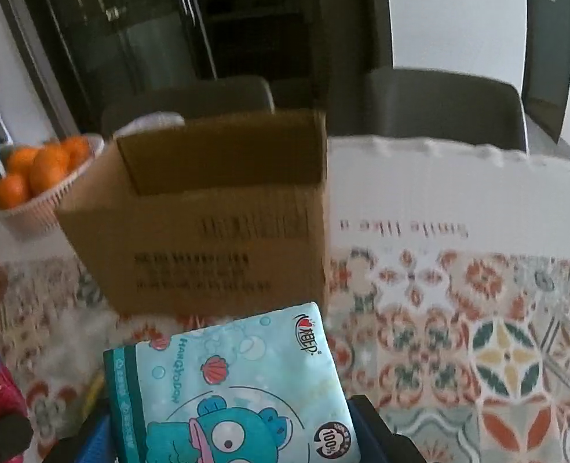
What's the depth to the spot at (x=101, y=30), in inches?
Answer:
Its depth is about 51.6 inches.
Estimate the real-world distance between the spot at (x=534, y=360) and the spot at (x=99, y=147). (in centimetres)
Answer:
71.2 centimetres or so.
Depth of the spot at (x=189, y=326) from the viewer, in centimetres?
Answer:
Approximately 35.0 centimetres.
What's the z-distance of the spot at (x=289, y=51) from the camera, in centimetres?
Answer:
Estimated at 152.8 centimetres.
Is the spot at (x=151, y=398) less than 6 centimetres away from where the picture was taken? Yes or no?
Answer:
no
